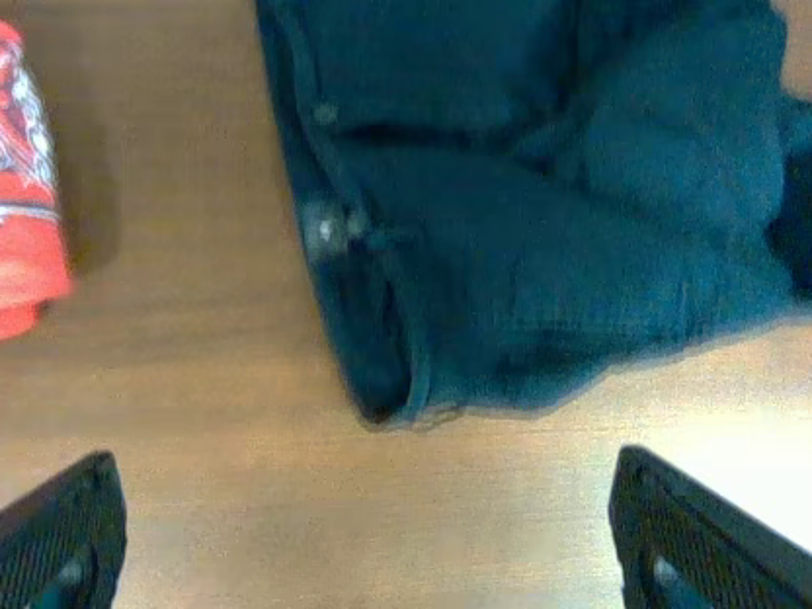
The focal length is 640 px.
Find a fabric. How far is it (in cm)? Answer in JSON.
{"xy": [580, 200], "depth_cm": 42.9}
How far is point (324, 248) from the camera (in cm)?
44.8
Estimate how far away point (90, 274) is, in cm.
45.0
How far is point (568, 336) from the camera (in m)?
0.404
